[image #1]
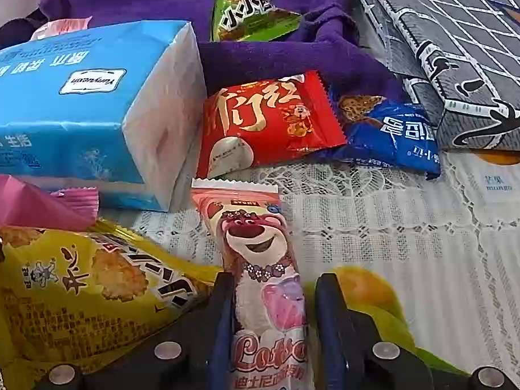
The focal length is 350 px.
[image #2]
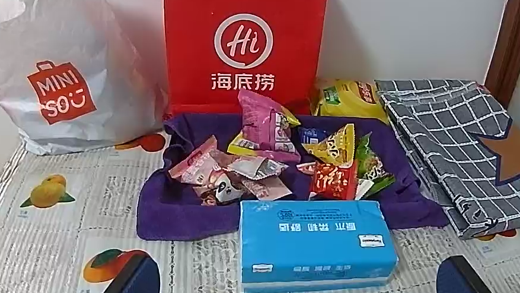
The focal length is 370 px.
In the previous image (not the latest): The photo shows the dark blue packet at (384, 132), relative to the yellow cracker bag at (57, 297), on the right.
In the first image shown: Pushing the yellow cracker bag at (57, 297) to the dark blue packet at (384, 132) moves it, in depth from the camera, farther
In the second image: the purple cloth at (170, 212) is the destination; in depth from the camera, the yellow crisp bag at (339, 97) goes closer
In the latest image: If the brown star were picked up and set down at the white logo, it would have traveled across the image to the left.
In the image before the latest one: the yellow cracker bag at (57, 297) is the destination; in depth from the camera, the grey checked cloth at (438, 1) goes closer
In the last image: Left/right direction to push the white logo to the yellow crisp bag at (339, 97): right.
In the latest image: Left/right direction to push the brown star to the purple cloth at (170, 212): left.
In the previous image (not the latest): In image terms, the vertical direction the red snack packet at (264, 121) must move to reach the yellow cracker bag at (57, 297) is down.
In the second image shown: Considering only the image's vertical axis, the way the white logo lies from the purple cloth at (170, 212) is up.
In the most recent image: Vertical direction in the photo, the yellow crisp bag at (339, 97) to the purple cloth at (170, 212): down.
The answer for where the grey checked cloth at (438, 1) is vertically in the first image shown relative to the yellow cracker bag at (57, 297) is up.
